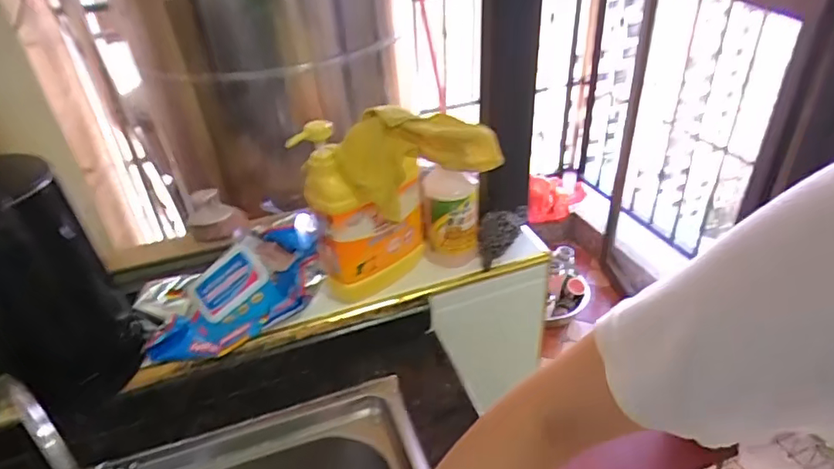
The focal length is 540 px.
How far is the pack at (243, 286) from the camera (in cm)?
69.3
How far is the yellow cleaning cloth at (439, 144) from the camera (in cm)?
68.2
